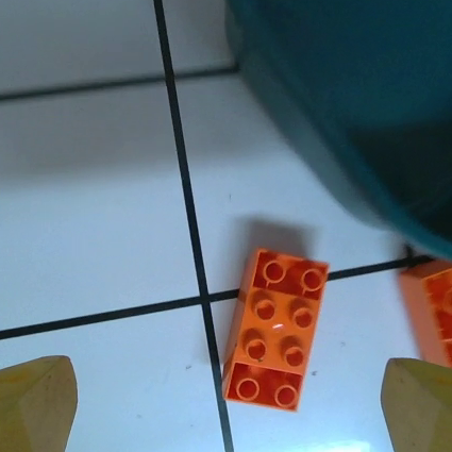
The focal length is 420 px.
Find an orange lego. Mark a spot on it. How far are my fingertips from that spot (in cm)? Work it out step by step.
Where the fingertips would meet: pixel (228, 377), depth ~ 9.4 cm
Orange lego: pixel (275, 329), depth ~ 17.1 cm
Forward = object depth - fingertip depth = 17.1 - 9.4 = 7.7 cm
Right of the fingertips ~ 2.0 cm
Down from the fingertips ~ 0.8 cm
Distance = sqrt(forward**2 + right**2 + down**2) = sqrt(7.7**2 + 2.0**2 + 0.8**2) = 8.0 cm
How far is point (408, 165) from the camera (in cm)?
19.7
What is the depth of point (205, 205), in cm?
18.9
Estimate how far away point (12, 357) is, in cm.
17.8
